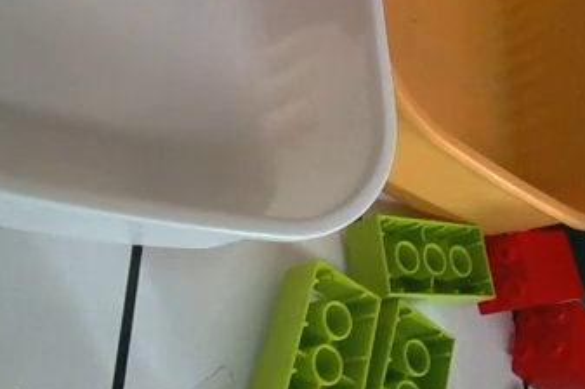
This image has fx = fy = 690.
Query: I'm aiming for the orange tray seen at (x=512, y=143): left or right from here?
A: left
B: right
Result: B
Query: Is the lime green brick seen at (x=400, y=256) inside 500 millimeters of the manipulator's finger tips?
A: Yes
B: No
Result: A
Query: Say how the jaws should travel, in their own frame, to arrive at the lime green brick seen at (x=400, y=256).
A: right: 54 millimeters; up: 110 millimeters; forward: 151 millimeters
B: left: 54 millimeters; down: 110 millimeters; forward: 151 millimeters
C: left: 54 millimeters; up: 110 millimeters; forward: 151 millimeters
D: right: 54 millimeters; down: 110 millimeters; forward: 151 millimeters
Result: D
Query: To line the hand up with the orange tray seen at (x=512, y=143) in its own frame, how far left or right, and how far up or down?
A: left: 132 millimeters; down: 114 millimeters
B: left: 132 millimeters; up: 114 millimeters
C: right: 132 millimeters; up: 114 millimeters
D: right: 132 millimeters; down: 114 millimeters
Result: D
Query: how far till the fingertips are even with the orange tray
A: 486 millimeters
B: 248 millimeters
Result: B
